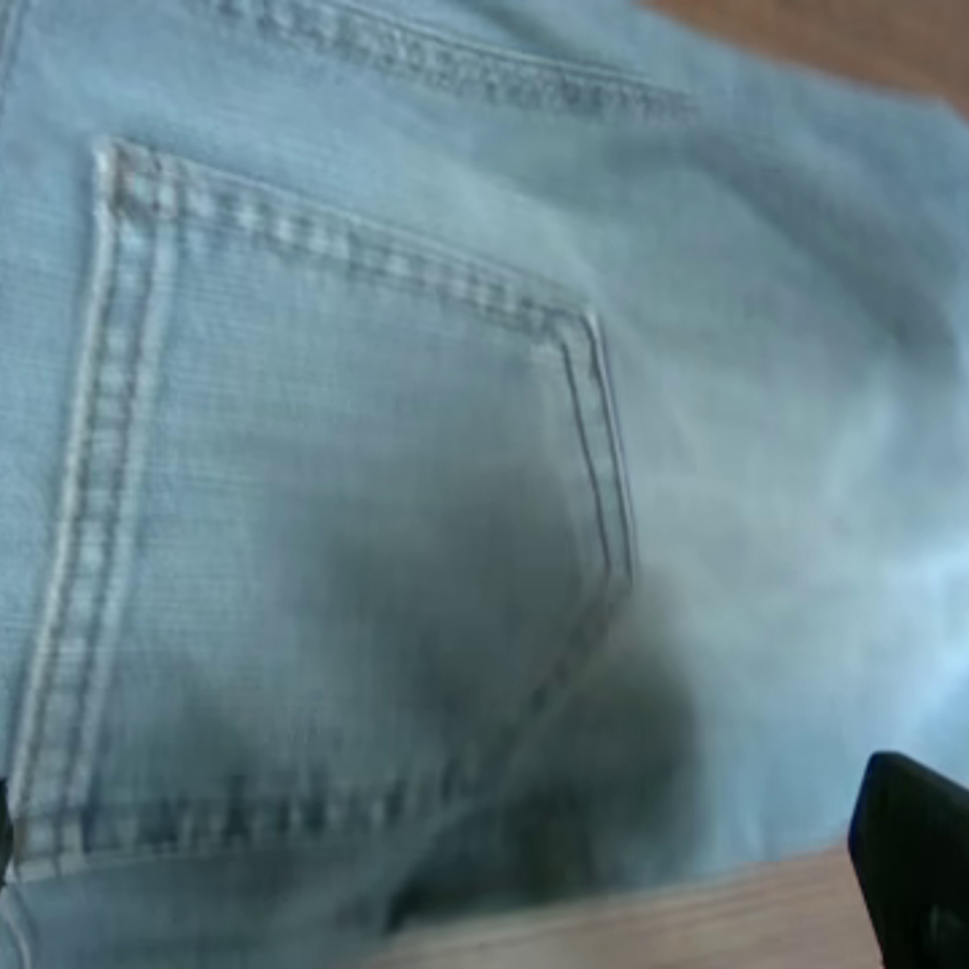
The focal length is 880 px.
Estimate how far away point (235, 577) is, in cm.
17.7
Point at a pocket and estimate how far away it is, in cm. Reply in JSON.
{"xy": [337, 569], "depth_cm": 18.7}
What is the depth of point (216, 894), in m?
0.177
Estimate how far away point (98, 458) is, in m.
0.160
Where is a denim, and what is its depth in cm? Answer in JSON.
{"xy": [421, 429], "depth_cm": 19.0}
